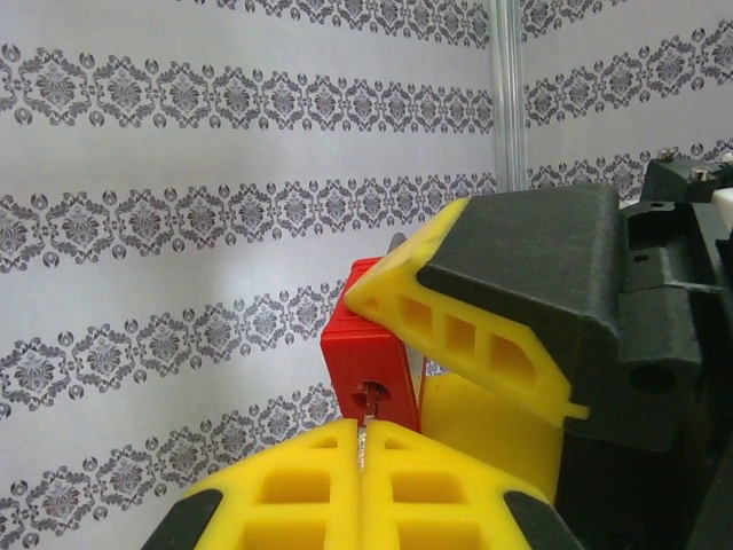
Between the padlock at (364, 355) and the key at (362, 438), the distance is 0.028 meters.
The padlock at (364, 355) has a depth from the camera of 0.112 meters.
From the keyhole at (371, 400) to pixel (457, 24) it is 0.740 meters.
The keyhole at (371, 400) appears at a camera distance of 0.117 meters.
